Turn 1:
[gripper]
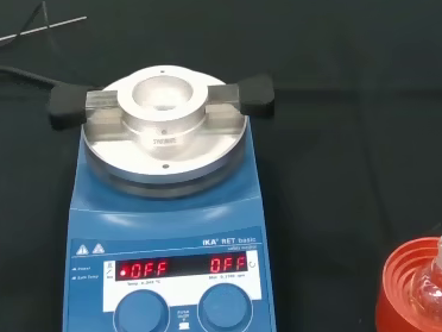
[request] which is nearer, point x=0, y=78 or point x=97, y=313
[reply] Point x=97, y=313.
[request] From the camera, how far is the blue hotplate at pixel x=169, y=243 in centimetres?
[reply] Around 59.1 centimetres.
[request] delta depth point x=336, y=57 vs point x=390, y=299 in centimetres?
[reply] Around 29.8 centimetres.
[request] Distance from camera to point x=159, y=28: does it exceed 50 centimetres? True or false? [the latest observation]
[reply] True.
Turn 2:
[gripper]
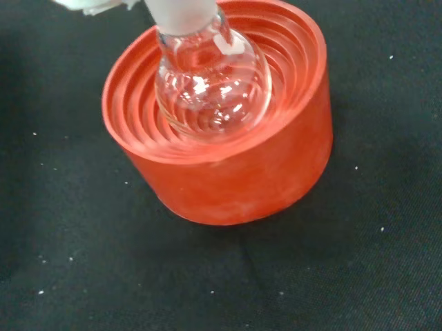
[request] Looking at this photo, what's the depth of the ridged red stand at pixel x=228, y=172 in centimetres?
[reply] Around 15.6 centimetres.
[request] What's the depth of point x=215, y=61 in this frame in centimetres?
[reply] Around 17.1 centimetres.
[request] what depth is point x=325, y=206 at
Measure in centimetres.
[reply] Around 18.3 centimetres.
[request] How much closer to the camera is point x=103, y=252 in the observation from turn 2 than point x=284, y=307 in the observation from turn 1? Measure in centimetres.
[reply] 40.1 centimetres.
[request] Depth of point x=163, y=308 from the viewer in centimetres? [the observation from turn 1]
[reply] Around 56.2 centimetres.
